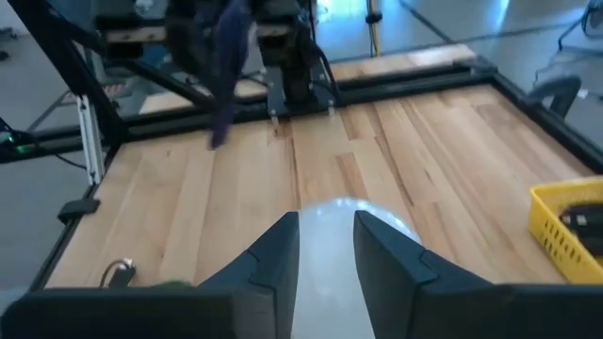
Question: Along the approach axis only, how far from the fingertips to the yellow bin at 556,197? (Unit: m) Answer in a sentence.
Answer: In the pointing direction, the distance still to close between the jaws and the yellow bin at 556,197 is 0.201 m.

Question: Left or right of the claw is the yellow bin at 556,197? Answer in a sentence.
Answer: For alignment with the yellow bin at 556,197, the direction of travel is right.

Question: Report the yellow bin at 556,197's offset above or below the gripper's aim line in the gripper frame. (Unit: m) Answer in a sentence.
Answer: For the arm to point straight at the yellow bin at 556,197, its up/down shift in the gripper's frame is 0.085 m down.

